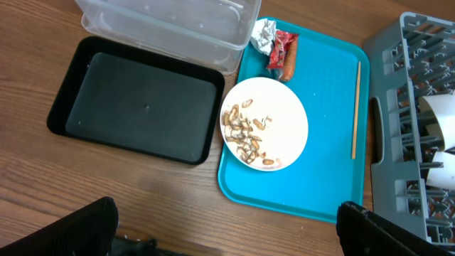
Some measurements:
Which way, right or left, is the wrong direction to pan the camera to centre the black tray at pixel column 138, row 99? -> right
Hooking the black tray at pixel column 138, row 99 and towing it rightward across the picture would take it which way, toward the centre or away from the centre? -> toward the centre
